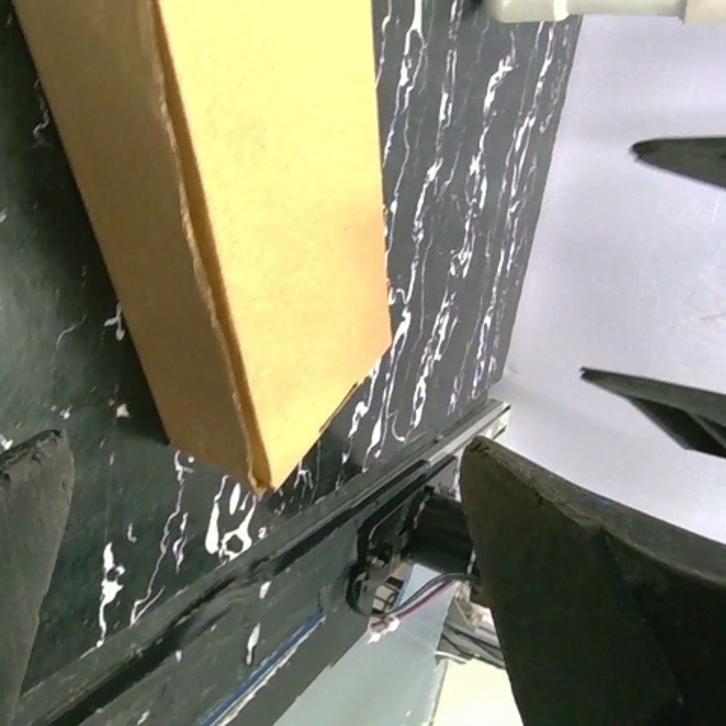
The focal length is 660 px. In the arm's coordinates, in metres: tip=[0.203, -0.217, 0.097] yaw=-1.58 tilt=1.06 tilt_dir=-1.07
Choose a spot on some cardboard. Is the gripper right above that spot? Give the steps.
Cardboard: at (212, 91)
Spot straight below the gripper: (25, 363)
Offset right in the image ≈ 0.025 m
Offset up in the image ≈ 0.074 m
Image right, in the arm's axes = (cos(yaw), sin(yaw)) = (cos(-1.58), sin(-1.58)) = (-0.009, -1.000)
Image up, in the arm's axes = (-sin(yaw), cos(yaw)) = (1.000, -0.009)
Move = offset right × image right + offset up × image up = 0.025 × (-0.009, -1.000) + 0.074 × (1.000, -0.009) = (0.074, -0.026) m
Goal = tip + move = (0.203, -0.217) + (0.074, -0.026) = (0.277, -0.243) m
Length of the move = √(0.074² + (-0.026)²) = 0.078 m
Lined up (within 0.02 m)? 0.078 ≥ 0.02, so no
